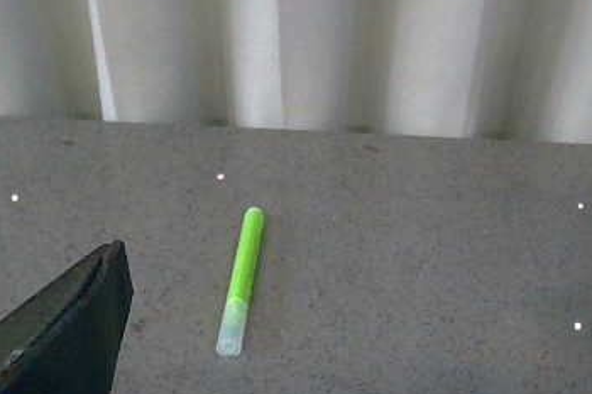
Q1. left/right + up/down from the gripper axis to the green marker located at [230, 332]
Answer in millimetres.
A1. Move the gripper 75 millimetres left and 262 millimetres down.

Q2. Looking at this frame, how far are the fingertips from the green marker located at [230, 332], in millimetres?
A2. About 359 millimetres straight-line.

